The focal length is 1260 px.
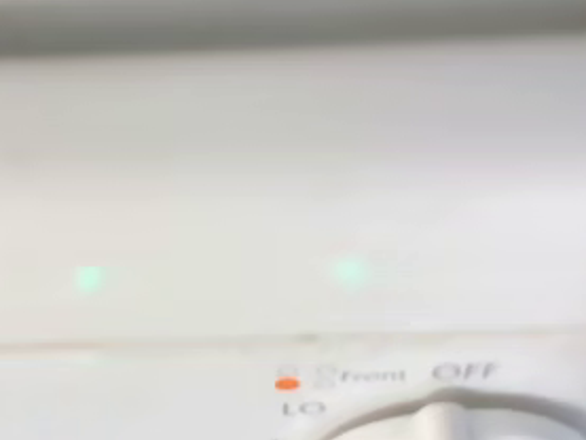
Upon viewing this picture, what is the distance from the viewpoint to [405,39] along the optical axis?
0.557 feet

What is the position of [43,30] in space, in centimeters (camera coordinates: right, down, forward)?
(-3.3, -2.5, 17.1)

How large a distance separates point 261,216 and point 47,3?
42 mm

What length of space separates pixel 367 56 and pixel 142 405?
0.066 meters

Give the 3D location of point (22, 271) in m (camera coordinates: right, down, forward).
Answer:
(-0.036, 0.007, 0.165)

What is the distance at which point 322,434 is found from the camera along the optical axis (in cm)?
20.3

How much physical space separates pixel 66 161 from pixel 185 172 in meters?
0.015

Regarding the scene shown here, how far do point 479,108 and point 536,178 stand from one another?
11 mm

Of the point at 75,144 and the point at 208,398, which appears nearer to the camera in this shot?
the point at 75,144

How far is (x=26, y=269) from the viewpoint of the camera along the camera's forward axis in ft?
0.539

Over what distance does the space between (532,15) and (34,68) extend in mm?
66

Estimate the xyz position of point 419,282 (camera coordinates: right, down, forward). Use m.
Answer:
(0.017, 0.008, 0.170)

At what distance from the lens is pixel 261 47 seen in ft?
0.539

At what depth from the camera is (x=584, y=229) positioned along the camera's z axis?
0.545 ft

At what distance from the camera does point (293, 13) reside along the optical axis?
0.173m

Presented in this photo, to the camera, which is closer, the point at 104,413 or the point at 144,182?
the point at 144,182

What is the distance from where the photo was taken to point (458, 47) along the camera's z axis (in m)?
0.163

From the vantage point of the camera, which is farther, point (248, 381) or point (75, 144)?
point (248, 381)

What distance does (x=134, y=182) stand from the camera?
159 mm

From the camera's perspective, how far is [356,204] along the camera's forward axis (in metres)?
0.162
